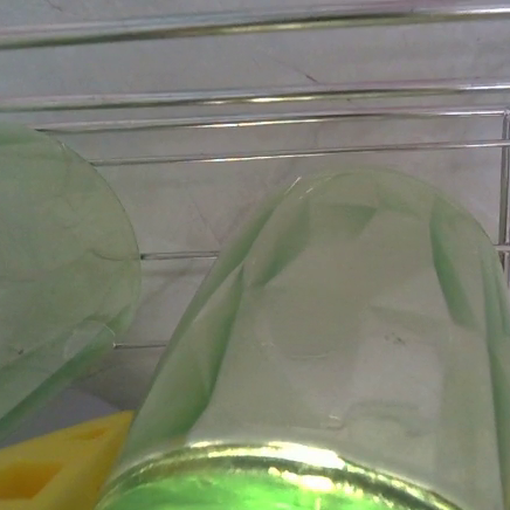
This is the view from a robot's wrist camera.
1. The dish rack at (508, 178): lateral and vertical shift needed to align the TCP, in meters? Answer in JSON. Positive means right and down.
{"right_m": 0.066, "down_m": -0.028}
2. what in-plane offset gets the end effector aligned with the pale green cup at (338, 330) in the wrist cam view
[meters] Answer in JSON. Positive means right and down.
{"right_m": 0.002, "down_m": -0.030}
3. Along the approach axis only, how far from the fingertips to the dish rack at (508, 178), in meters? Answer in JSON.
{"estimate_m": 0.090}
